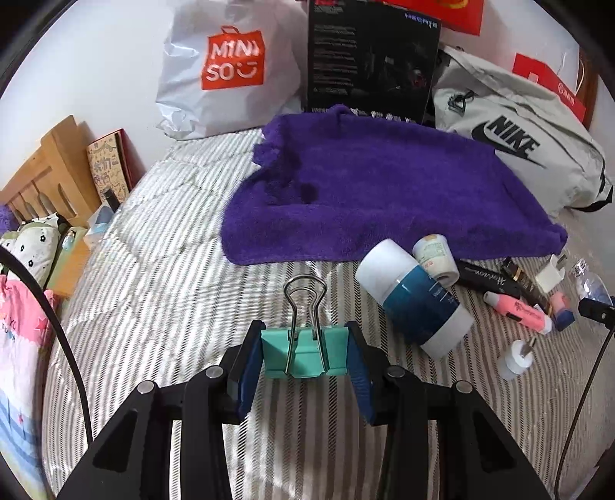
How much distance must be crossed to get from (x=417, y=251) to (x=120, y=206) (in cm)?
32.6

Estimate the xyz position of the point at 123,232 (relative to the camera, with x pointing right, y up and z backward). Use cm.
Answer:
(-19.1, 3.7, -19.5)

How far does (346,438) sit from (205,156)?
1.098ft

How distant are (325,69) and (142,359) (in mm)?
423

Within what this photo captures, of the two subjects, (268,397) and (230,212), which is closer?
(268,397)

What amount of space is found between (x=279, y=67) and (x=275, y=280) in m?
0.30

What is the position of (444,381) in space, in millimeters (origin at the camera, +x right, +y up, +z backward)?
(86, -71, -114)

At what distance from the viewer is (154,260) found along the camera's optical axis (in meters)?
0.17

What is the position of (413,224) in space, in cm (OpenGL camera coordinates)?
(7.4, 2.9, -14.7)

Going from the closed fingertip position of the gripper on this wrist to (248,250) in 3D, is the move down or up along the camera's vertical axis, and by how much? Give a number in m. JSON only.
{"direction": "up", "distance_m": 0.046}

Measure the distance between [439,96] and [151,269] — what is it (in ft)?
1.61

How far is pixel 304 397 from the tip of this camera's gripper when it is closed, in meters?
0.04

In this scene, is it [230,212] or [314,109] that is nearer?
[230,212]

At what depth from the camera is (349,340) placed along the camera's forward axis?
4.09 inches

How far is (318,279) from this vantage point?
6.35 inches

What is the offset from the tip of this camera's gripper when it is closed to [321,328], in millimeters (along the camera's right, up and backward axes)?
(8, 6, 22)

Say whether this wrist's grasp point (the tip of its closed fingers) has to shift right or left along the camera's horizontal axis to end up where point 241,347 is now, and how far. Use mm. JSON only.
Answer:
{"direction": "left", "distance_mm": 25}

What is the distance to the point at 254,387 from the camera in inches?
3.34

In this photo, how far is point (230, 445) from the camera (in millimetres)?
97

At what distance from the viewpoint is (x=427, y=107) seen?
12.35 inches

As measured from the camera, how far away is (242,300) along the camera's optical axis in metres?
0.15

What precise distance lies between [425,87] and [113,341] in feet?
1.69

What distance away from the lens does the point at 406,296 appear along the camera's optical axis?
0.12 metres

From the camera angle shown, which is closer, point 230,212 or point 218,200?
point 230,212

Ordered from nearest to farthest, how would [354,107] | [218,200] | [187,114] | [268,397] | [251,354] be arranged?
[251,354]
[268,397]
[218,200]
[187,114]
[354,107]

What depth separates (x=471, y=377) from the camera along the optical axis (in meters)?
0.11

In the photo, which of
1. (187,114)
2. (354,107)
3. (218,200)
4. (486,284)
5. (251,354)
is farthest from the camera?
(354,107)
